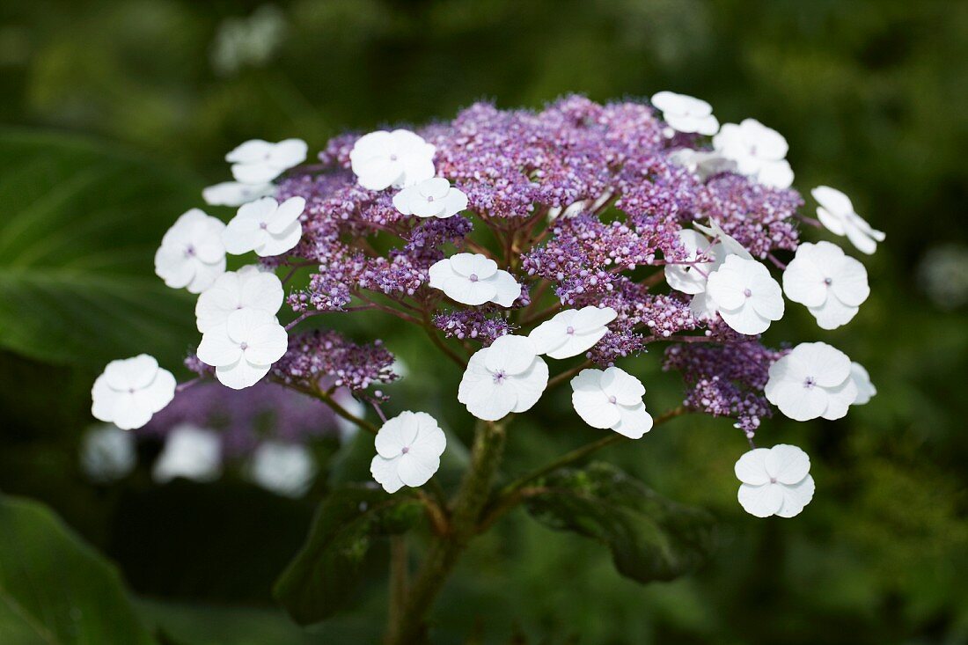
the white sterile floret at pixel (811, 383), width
approximately 2.5 centimeters
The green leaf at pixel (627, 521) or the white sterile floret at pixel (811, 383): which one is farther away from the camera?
the green leaf
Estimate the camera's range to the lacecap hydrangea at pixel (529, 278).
approximately 43.2 centimeters
